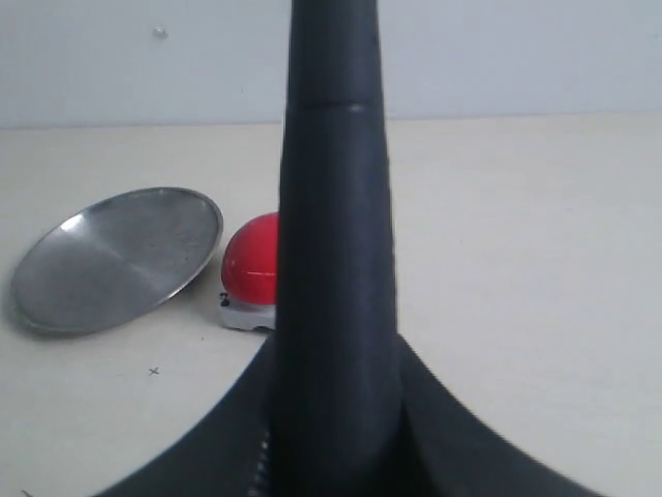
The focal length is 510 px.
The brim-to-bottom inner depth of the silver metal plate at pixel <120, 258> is 14 millimetres.
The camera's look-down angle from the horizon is 41 degrees.
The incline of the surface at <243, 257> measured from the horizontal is 39 degrees.
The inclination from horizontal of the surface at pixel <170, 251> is 3 degrees.
